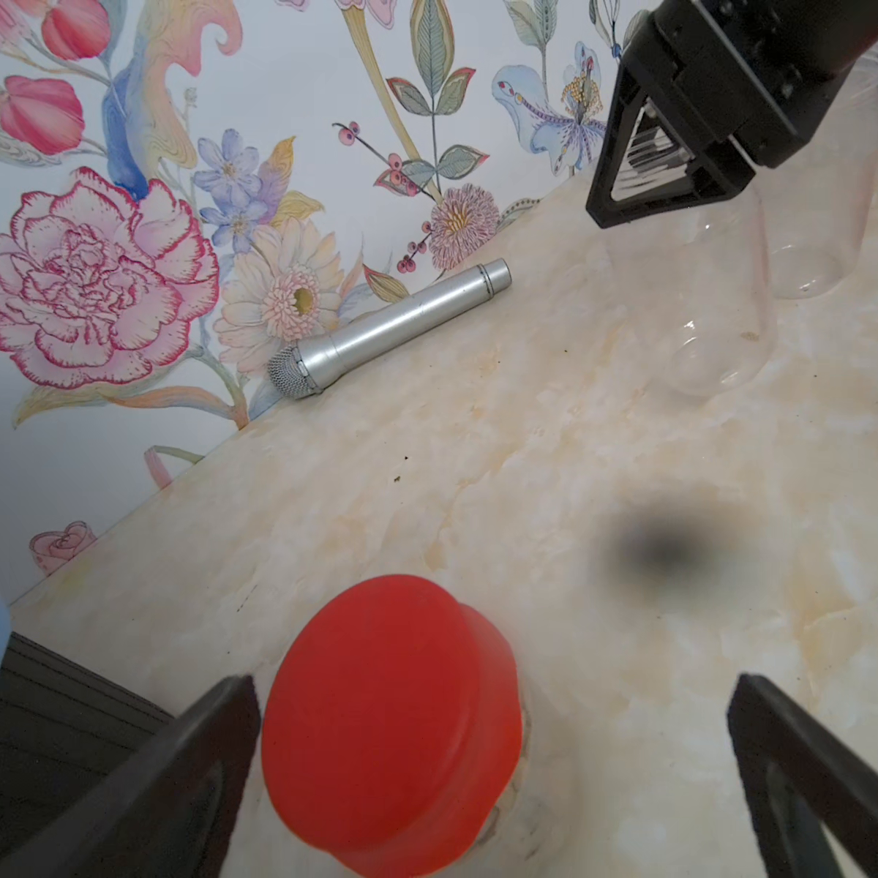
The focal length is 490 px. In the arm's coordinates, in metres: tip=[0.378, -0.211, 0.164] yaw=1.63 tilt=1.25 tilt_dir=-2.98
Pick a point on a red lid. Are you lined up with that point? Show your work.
Red lid: at (392, 715)
Spot straight below the gripper: (610, 825)
Offset right in the picture ≈ -0.038 m
Offset up in the picture ≈ 0.008 m
Picture right, in the arm's axes = (cos(yaw), sin(yaw)) = (cos(1.63), sin(1.63)) = (-0.059, 0.998)
Picture up, in the arm's axes = (-sin(yaw), cos(yaw)) = (-0.998, -0.059)
Move = offset right × picture right + offset up × picture up = -0.038 × (-0.059, 0.998) + 0.008 × (-0.998, -0.059) = (-0.006, -0.038) m
Goal = tip + move = (0.378, -0.211) + (-0.006, -0.038) = (0.372, -0.249) m
Distance to move = √((-0.006)² + (-0.038)²) = 0.038 m
Lined up (within 0.02 m)? 0.038 ≥ 0.02, so no
